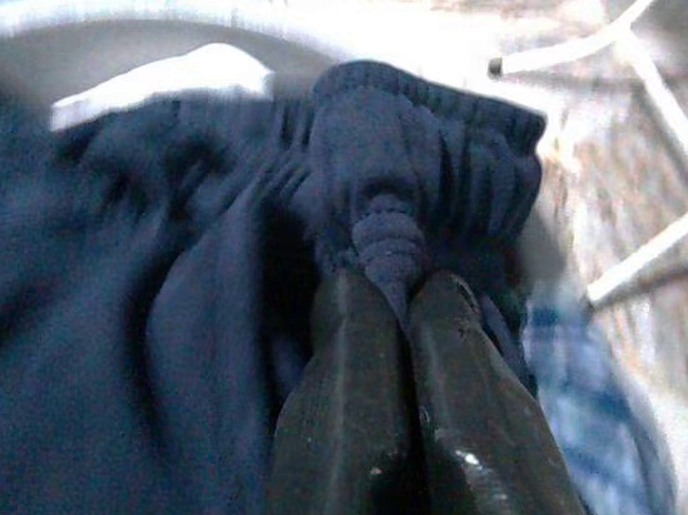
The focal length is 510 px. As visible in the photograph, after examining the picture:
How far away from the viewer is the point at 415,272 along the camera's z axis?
0.09 m

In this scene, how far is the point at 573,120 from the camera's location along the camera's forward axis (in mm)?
958

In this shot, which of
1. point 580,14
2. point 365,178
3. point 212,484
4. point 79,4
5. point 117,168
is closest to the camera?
point 212,484

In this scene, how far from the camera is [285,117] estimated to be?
0.436ft

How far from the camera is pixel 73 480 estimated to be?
85 millimetres

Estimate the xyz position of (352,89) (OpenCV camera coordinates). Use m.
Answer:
(0.002, -0.038, 0.116)

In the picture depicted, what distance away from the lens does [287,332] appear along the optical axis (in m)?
0.09

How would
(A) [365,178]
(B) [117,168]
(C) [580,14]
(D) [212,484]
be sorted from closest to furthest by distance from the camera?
(D) [212,484] → (A) [365,178] → (B) [117,168] → (C) [580,14]

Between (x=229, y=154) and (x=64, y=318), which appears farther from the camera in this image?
(x=229, y=154)

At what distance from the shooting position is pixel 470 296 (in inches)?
3.17

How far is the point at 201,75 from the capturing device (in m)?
0.21

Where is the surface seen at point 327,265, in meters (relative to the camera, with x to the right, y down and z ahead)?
(-0.003, 0.002, 0.102)

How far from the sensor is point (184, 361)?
9.0cm

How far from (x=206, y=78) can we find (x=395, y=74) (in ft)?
0.40

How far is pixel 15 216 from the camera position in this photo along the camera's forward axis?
119 mm

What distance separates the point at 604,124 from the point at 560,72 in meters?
0.16

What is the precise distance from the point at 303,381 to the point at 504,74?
1097 mm

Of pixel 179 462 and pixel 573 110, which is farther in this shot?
pixel 573 110

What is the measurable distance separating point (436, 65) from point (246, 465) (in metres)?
1.10

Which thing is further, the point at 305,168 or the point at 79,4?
the point at 79,4

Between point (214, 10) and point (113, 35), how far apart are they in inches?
1.82

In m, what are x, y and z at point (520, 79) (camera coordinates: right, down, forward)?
(0.359, -0.360, 1.029)
